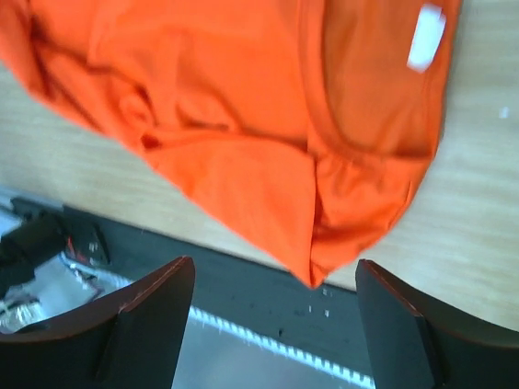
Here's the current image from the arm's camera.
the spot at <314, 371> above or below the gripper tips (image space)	below
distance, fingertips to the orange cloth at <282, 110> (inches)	5.5
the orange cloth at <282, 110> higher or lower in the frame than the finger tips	higher
